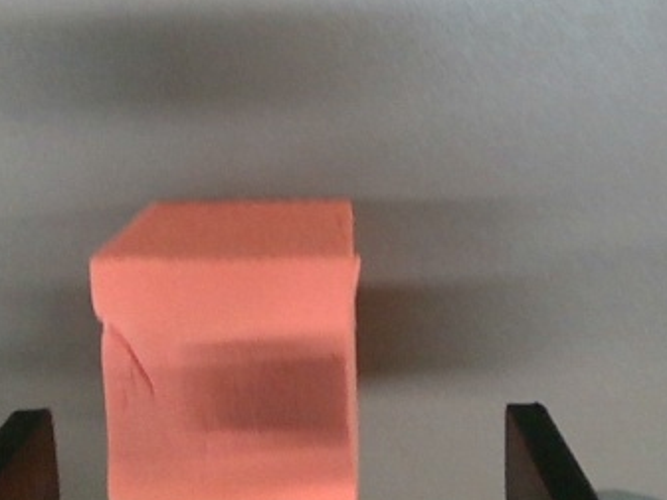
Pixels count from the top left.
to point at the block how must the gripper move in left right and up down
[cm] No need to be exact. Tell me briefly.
1 cm left and 2 cm up, roughly.
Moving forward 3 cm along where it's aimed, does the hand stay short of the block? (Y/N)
N.
